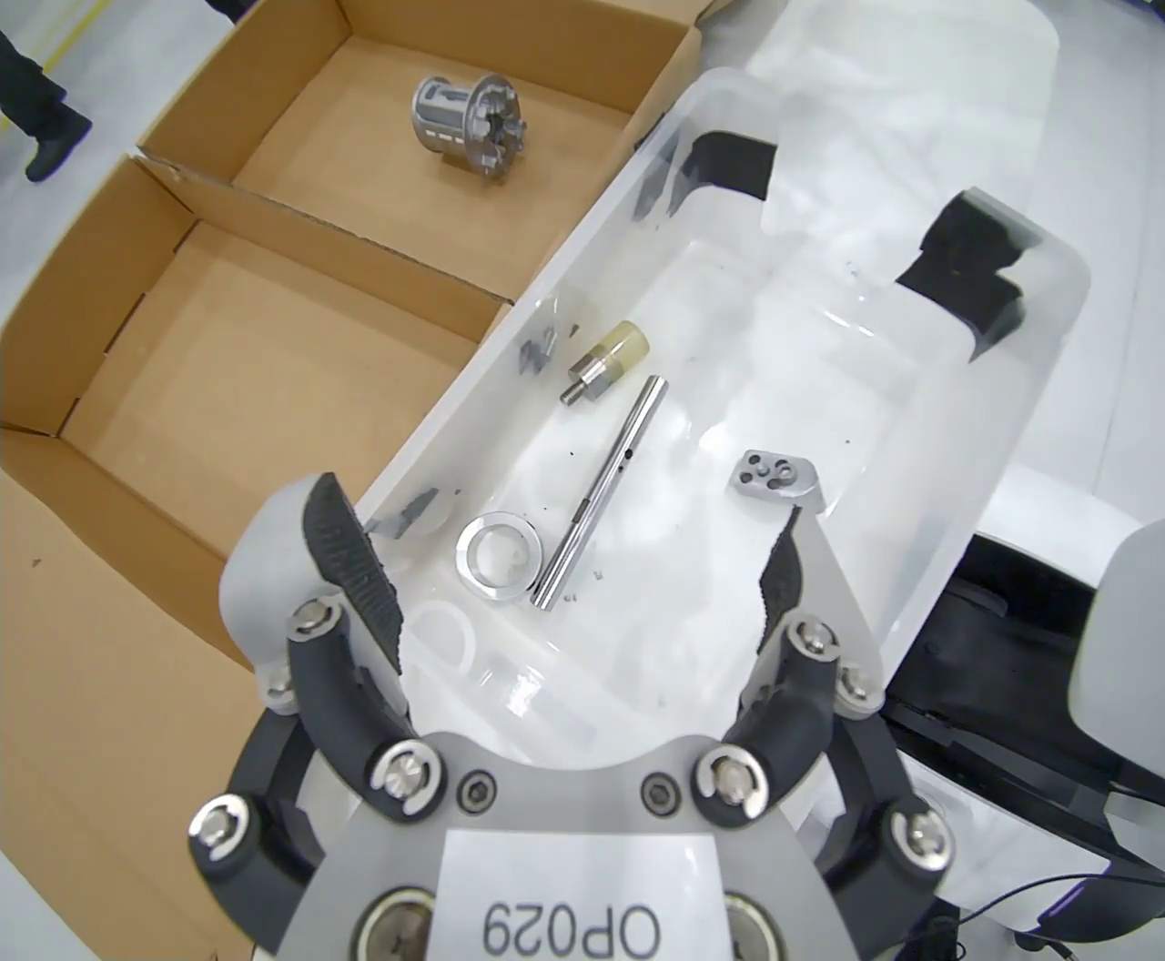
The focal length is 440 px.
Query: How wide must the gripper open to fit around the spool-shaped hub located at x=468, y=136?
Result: 5.2 cm.
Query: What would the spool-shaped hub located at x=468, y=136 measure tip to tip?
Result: 7.7 cm.
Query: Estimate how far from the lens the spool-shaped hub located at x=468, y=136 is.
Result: 26.5 cm.
